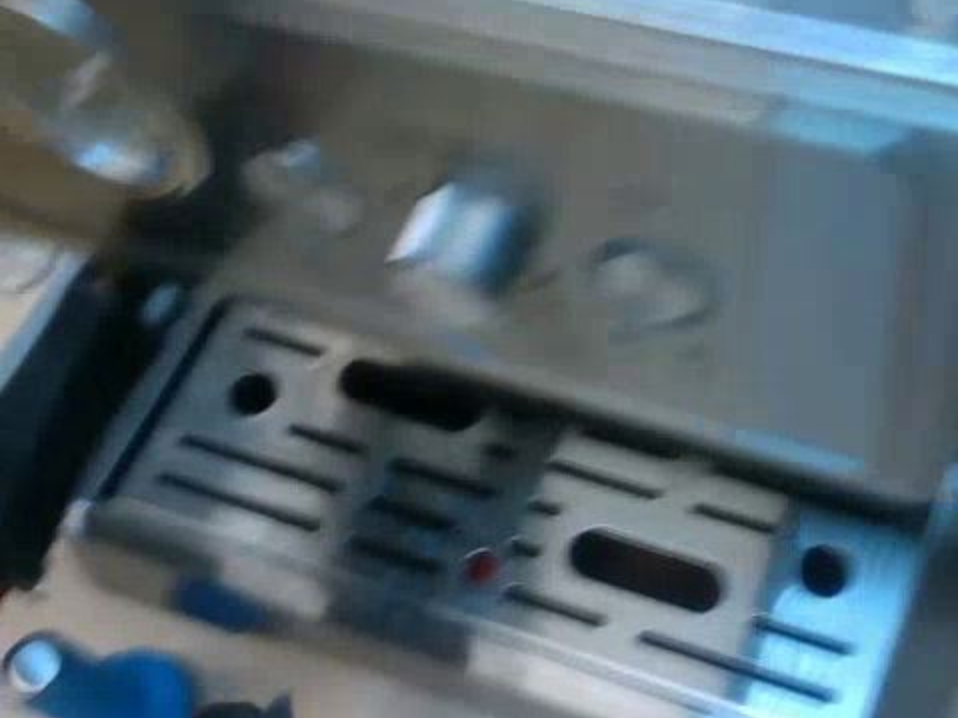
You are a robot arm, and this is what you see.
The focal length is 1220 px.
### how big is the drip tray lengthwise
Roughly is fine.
32 centimetres.

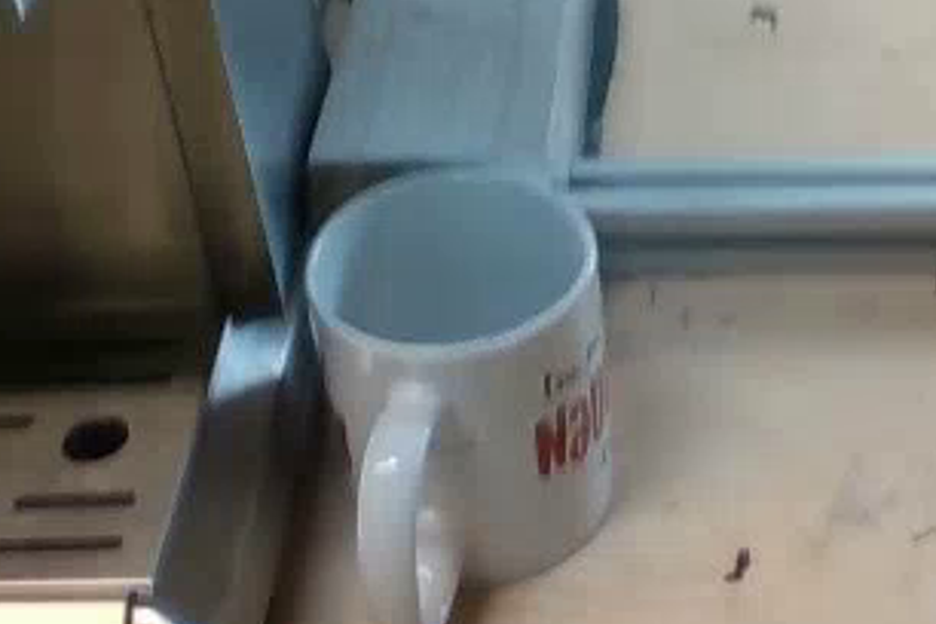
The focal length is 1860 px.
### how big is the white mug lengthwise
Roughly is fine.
12 centimetres.

